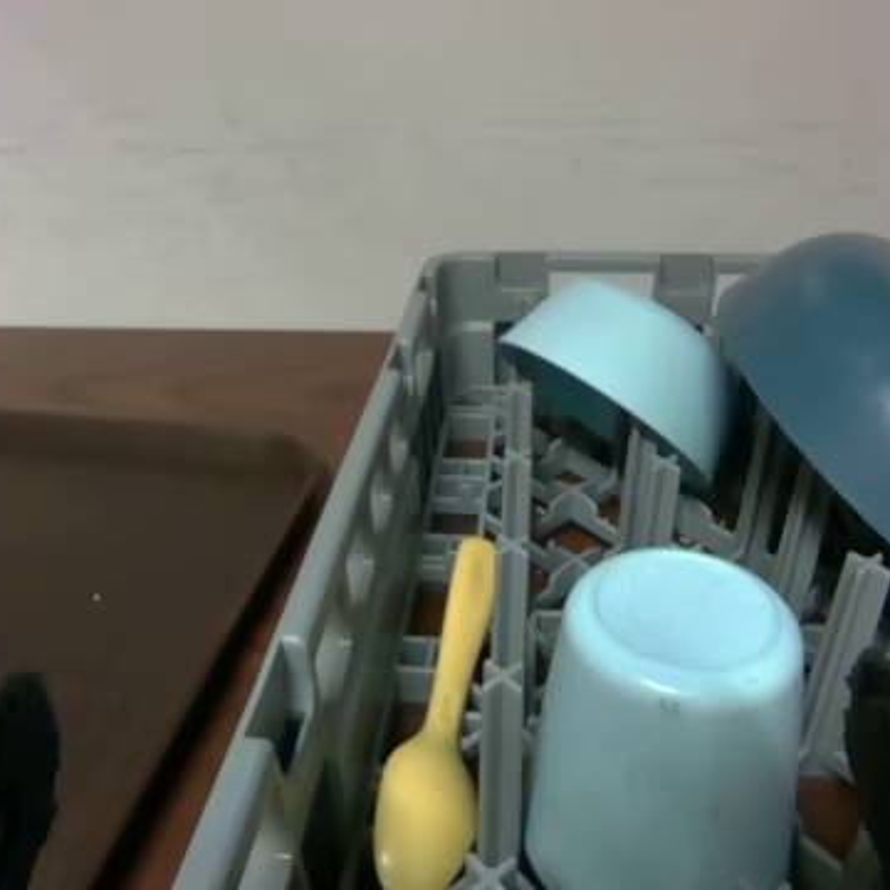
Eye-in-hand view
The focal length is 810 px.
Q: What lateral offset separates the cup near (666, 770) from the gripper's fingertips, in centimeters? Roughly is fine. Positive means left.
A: -5
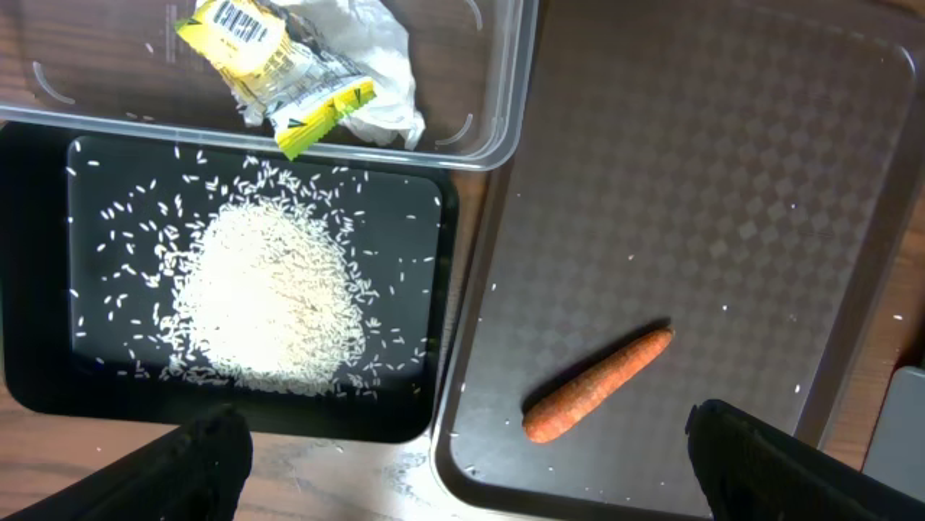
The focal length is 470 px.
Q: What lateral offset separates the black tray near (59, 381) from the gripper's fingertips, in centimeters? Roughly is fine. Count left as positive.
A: 28
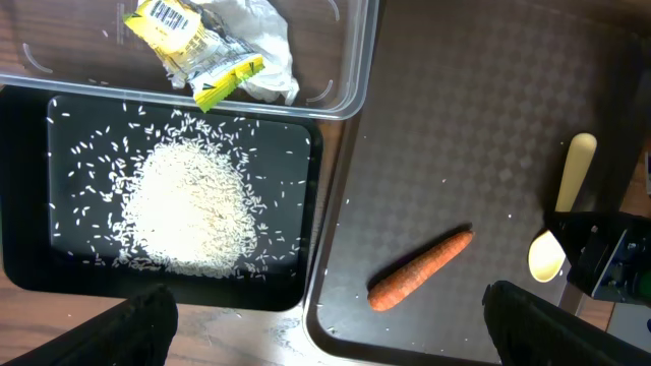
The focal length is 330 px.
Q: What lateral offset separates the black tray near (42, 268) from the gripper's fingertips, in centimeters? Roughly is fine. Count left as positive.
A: 28
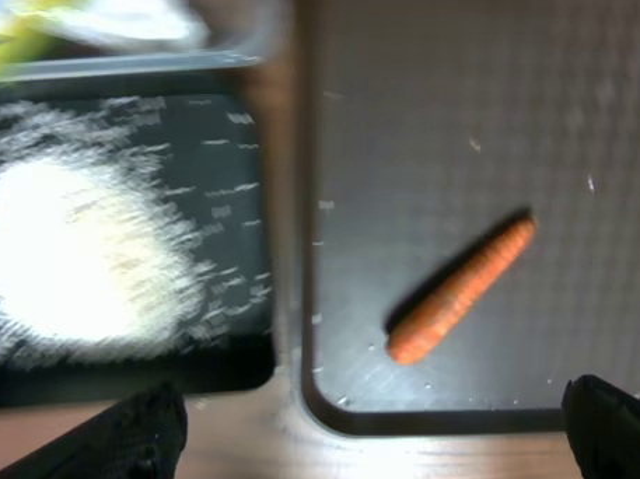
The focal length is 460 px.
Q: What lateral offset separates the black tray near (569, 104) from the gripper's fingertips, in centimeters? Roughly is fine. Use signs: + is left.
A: -13
